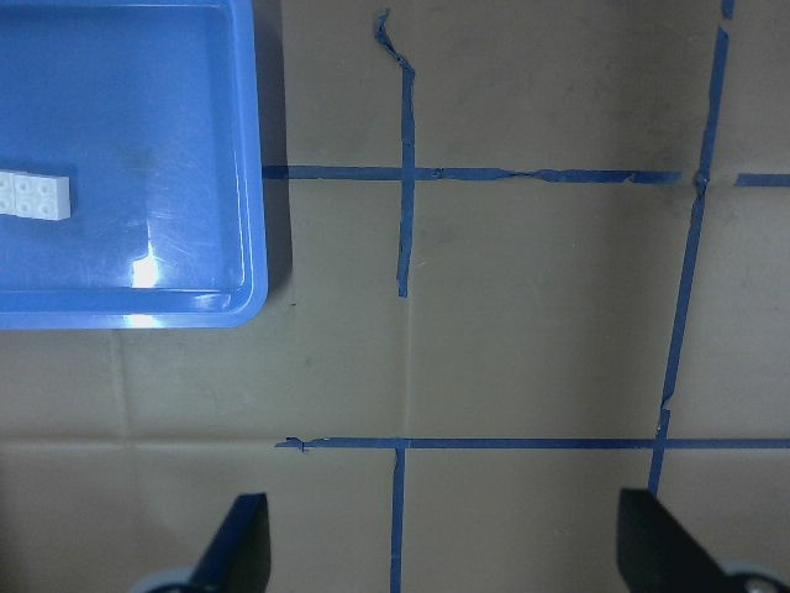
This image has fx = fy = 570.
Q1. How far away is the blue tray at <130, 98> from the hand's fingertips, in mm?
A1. Around 410 mm to the blue tray at <130, 98>.

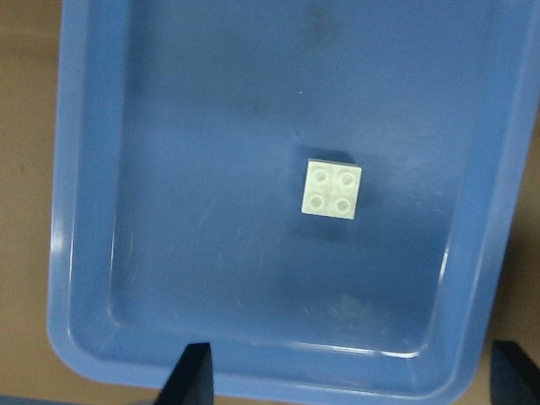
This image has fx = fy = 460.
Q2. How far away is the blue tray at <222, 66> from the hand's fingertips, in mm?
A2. Around 191 mm to the blue tray at <222, 66>.

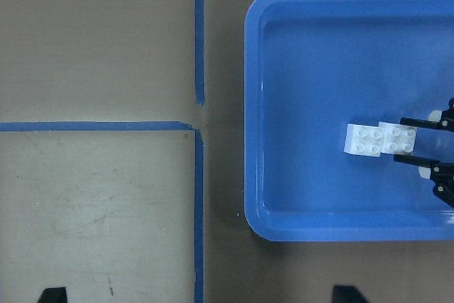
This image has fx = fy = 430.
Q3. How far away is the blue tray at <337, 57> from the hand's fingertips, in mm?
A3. Around 388 mm to the blue tray at <337, 57>.

